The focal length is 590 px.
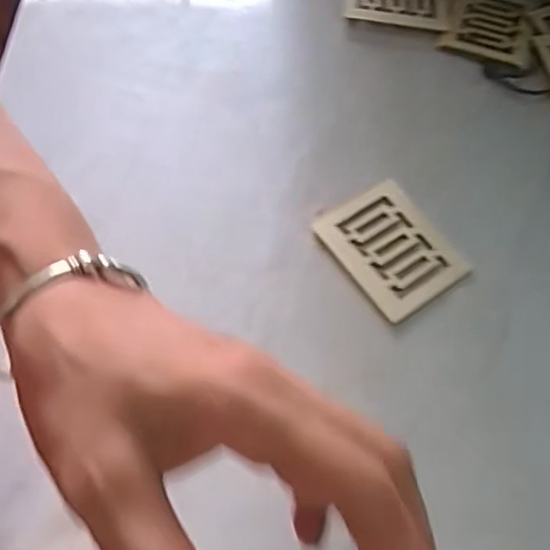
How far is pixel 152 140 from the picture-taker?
0.397 meters

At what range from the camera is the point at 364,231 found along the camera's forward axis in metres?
0.367

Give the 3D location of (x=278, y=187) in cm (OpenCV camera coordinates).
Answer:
(0.2, -5.7, 38.4)

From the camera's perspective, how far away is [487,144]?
1.344 ft

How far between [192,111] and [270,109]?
0.054 metres

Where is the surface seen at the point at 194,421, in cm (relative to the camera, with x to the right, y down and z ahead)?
(-2.1, 3.9, 15.6)

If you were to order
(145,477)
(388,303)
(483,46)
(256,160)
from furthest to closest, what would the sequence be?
(483,46) > (256,160) > (388,303) > (145,477)

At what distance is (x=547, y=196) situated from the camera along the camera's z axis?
0.395 meters

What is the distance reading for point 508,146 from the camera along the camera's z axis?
0.410 meters

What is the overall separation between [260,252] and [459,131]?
17.1 centimetres

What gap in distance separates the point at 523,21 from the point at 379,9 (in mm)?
112

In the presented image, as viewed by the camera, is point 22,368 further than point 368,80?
No

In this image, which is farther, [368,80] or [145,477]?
[368,80]

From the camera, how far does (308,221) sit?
369 mm

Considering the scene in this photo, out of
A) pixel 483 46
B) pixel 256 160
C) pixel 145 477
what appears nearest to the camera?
pixel 145 477

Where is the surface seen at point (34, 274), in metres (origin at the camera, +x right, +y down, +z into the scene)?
(-0.073, 0.000, 0.176)

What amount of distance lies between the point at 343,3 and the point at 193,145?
0.535 ft

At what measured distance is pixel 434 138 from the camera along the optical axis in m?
0.408

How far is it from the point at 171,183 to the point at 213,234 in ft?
0.155

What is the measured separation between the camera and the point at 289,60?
41.8 centimetres

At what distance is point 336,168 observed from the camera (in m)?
0.390

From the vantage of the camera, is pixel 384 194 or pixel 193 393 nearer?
pixel 193 393

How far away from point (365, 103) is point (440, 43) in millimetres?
85
